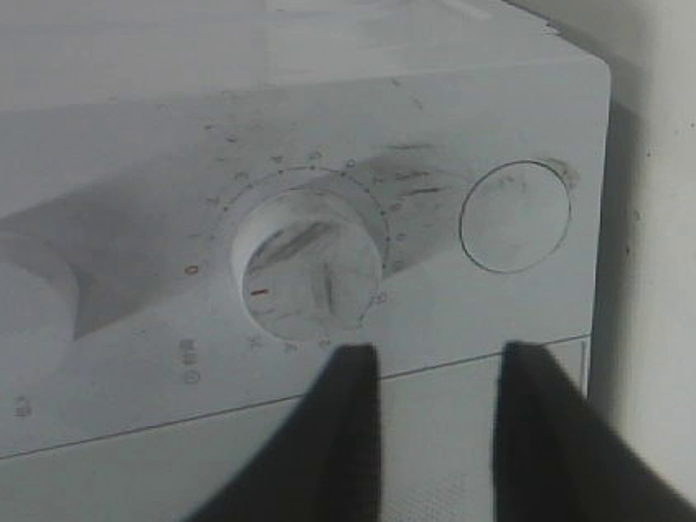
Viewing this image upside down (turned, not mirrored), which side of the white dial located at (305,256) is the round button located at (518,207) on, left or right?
left
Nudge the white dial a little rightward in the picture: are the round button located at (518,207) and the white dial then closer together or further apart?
closer together
